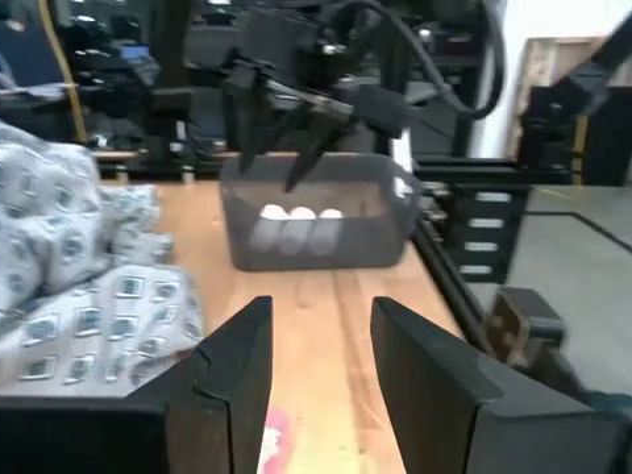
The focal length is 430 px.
what is distance of pixel (x=260, y=213) to the camera
Answer: 35.9 centimetres.
Could you check if pixel (x=186, y=262) is closer to the camera than 20 centimetres?
Answer: No.
How far away from the viewer does pixel (x=182, y=333) sit?
Answer: 26.8 centimetres.
Quick one: how much further out is pixel (x=366, y=157) than pixel (x=178, y=290)?
Answer: 17.2 centimetres.
